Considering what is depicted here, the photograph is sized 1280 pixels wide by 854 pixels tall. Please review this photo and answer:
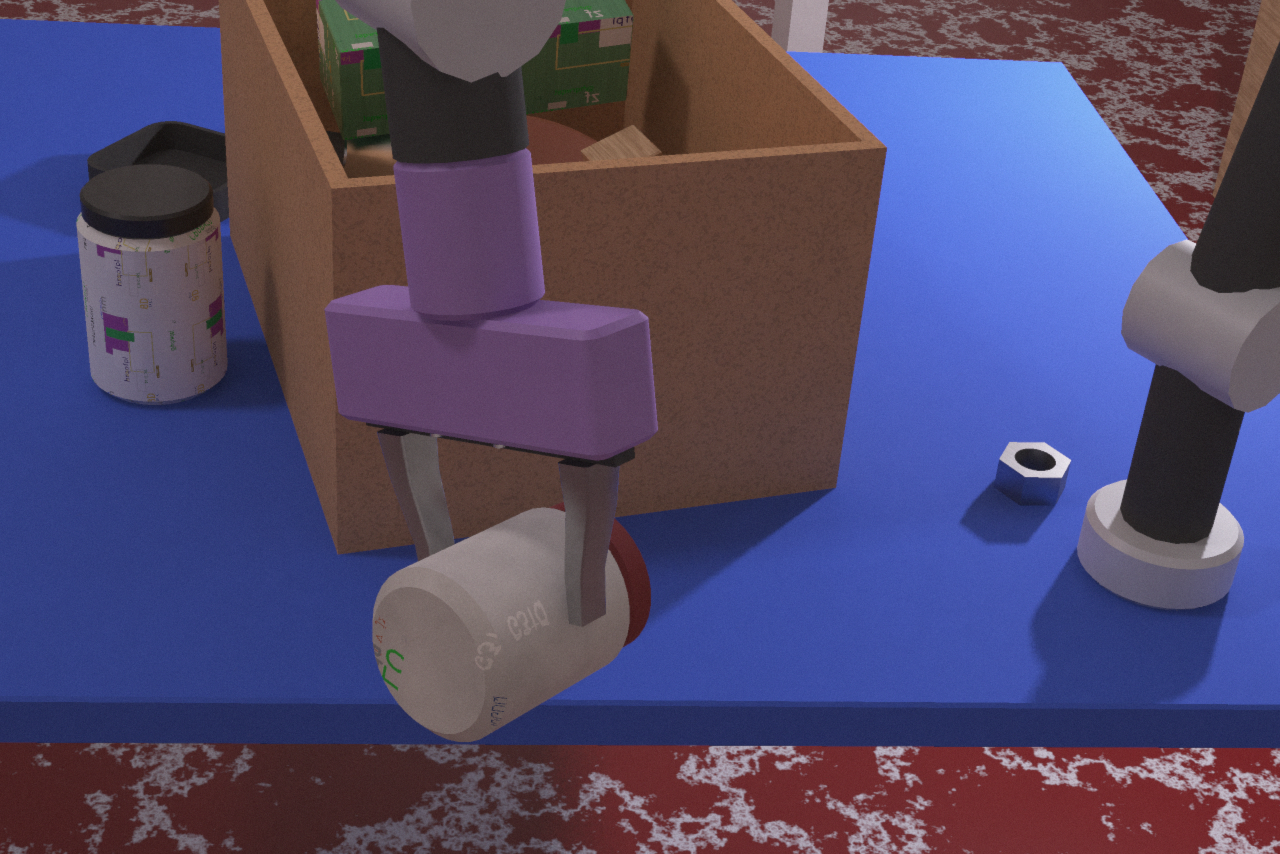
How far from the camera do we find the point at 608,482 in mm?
716

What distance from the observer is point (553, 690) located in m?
0.747

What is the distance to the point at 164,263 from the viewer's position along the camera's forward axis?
1099 millimetres

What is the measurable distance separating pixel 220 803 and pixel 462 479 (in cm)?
90.1

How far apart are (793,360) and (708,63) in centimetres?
25.3

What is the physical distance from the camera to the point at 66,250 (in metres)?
1.316

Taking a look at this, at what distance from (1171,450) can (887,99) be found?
2.370ft

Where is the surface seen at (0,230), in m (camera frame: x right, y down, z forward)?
(-0.453, -0.139, 1.335)

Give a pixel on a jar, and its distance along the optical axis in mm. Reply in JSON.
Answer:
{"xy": [500, 625], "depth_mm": 713}

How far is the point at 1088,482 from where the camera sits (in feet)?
3.784

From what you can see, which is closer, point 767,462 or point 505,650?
point 505,650

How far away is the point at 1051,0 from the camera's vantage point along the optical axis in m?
4.047

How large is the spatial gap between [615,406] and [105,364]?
1.809ft

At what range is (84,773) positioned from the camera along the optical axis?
6.028 ft

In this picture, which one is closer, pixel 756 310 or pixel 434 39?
pixel 434 39

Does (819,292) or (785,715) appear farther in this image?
(819,292)

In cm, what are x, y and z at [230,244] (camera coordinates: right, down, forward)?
(-29.1, -13.0, 134.2)

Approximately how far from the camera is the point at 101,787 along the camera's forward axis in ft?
5.980
